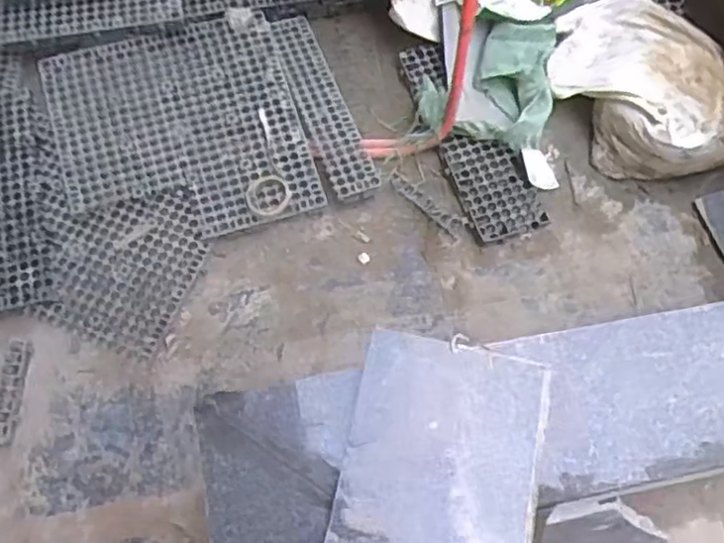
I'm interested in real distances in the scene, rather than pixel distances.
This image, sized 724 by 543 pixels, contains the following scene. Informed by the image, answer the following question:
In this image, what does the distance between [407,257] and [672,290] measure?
552 millimetres

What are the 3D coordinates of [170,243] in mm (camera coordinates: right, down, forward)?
(-398, -58, 1450)

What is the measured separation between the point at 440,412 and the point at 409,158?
90.8 centimetres

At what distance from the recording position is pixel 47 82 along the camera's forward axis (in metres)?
1.53

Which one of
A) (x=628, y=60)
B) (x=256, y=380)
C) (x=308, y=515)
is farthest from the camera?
(x=628, y=60)

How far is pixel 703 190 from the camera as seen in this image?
1555 millimetres

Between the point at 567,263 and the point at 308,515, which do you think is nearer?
the point at 308,515

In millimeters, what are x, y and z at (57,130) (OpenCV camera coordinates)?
(-654, -303, 1498)

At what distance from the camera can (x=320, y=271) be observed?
1.47 m

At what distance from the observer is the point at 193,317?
1.41 metres

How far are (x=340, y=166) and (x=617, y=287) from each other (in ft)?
2.08

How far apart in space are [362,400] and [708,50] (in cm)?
125.9

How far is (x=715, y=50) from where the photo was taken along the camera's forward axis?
5.038ft

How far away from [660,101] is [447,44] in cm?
48.0

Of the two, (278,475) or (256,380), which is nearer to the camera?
(278,475)

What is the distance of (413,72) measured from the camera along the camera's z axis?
62.71 inches

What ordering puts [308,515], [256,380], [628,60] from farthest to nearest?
[628,60]
[256,380]
[308,515]

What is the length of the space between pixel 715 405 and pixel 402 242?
81.2 cm

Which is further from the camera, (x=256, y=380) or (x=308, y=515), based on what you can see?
(x=256, y=380)

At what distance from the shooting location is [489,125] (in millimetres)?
1525

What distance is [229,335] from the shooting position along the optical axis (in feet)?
4.66

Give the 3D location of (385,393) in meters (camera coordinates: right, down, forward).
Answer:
(0.025, 0.127, 0.725)

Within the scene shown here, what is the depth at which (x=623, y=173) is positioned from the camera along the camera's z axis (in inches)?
61.18
